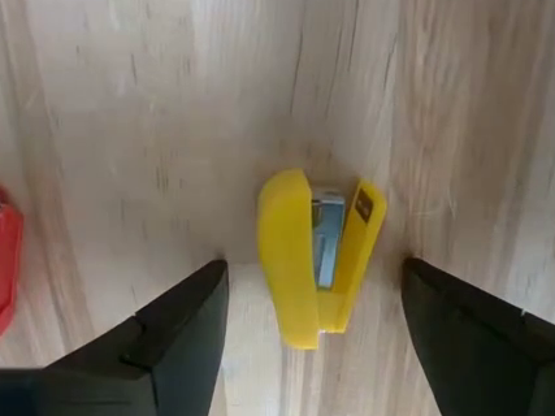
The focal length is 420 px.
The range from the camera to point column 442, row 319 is 8.3 cm.
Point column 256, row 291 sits 10.7 cm from the camera.
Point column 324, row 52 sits 8.5 cm from the camera.
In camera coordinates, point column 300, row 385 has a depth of 12.0 cm.
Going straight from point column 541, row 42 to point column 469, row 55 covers 1.5 cm.
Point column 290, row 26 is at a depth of 8.3 cm.
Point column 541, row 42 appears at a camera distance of 8.4 cm.
